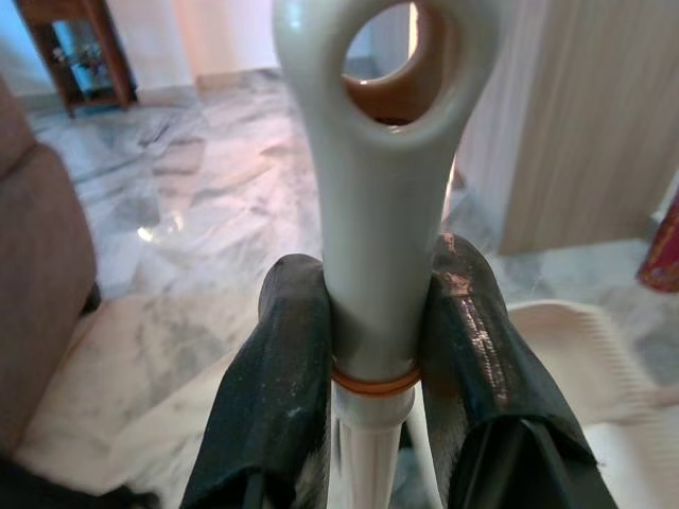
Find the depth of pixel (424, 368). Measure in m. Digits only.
0.084
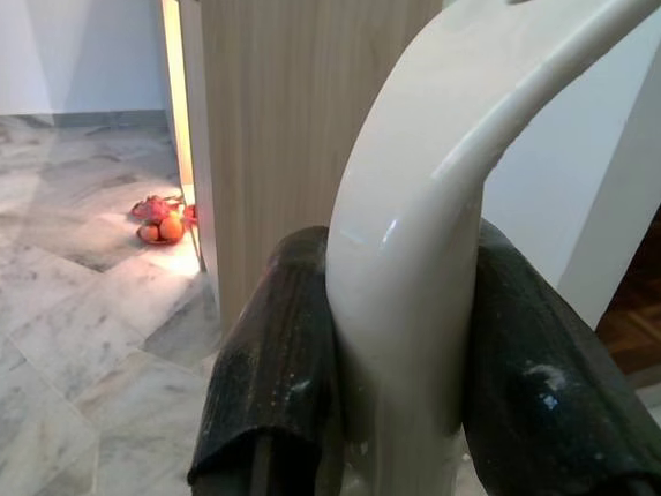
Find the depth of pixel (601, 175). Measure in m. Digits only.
0.625
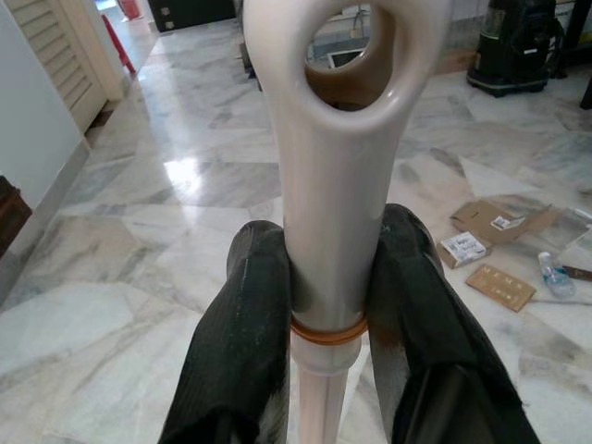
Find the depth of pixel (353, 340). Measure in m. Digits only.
0.102
